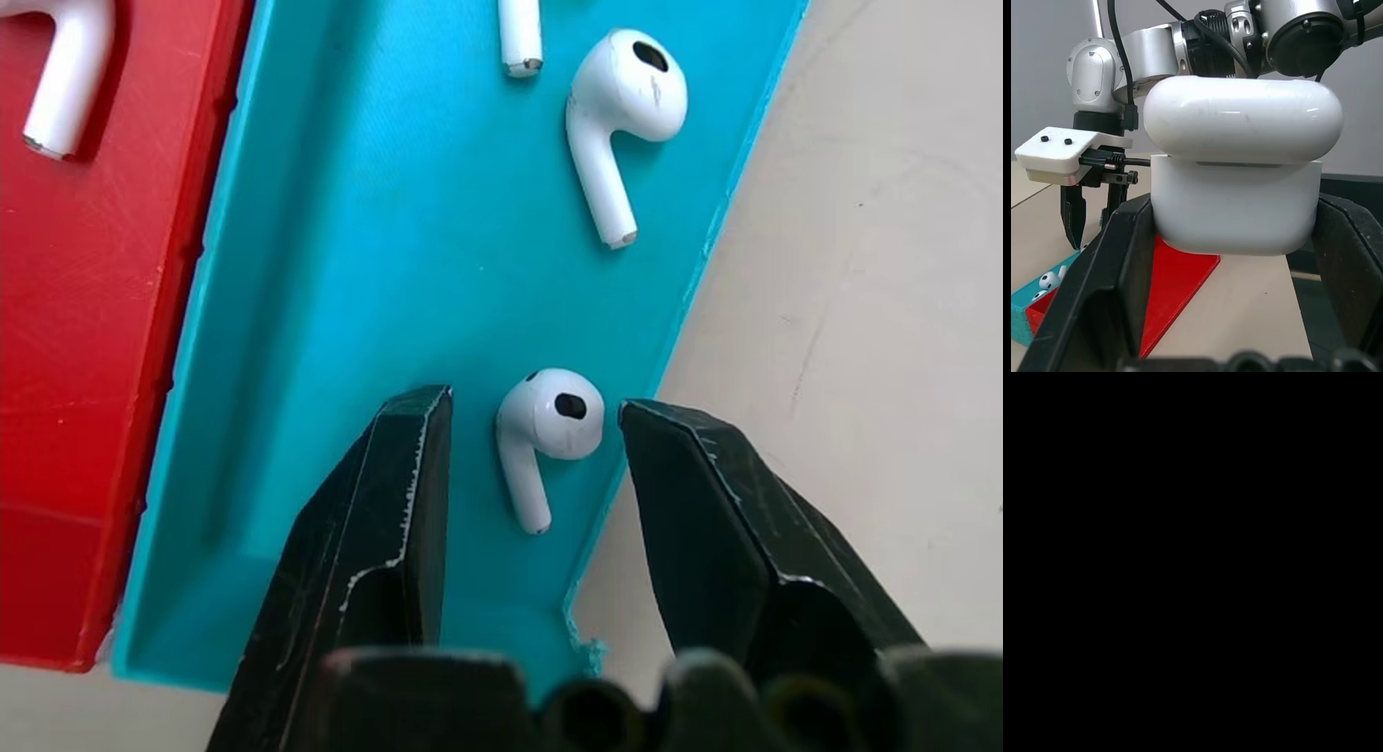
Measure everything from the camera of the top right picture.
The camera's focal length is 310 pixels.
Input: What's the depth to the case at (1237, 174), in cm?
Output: 8
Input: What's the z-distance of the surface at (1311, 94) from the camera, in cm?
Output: 7
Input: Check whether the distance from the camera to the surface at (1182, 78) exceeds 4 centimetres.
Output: yes
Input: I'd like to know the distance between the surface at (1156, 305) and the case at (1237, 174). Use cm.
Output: 18
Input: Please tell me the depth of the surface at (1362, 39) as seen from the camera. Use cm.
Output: 28
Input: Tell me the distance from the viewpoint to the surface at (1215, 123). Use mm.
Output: 72
